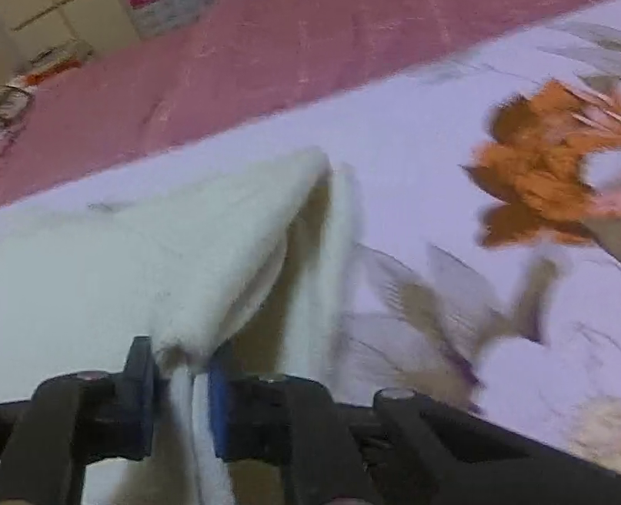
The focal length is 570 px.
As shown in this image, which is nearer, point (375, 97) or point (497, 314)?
point (497, 314)

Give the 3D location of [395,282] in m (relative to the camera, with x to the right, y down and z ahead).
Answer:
(0.034, 0.012, 0.228)

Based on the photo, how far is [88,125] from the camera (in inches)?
55.39

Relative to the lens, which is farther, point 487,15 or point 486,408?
point 487,15

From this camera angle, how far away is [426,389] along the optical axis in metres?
0.188

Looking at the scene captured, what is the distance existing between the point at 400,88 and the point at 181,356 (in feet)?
0.836

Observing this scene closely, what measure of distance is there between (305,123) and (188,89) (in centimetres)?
90.5

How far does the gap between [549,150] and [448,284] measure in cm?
8.7

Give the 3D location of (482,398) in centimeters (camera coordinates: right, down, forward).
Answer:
(5.7, 4.7, 17.7)

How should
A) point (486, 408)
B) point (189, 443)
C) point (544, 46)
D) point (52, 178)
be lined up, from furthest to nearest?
1. point (52, 178)
2. point (544, 46)
3. point (486, 408)
4. point (189, 443)

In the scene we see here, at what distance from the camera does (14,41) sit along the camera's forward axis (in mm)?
2252

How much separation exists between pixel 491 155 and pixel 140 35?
2391mm

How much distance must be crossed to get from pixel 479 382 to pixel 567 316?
0.128ft

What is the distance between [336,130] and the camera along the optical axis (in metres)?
0.327

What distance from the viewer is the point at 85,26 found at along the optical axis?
2.268 meters

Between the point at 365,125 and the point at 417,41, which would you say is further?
the point at 417,41

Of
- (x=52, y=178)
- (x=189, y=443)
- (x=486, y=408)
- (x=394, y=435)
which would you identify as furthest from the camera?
(x=52, y=178)

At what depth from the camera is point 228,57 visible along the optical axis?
1249mm

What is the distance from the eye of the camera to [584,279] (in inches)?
7.56

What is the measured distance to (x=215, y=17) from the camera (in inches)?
60.80

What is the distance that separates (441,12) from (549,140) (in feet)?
2.965

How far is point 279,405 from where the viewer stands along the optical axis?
96 millimetres

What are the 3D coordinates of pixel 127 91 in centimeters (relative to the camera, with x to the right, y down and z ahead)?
(-49.6, -44.4, 147.9)
